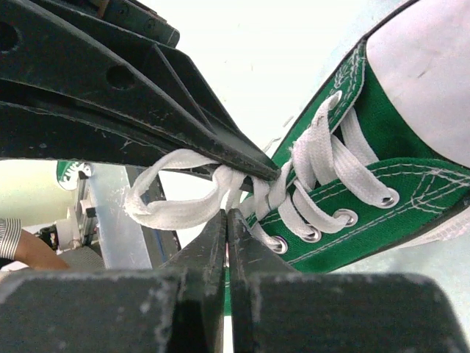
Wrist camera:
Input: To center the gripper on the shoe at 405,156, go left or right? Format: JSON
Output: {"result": "right"}
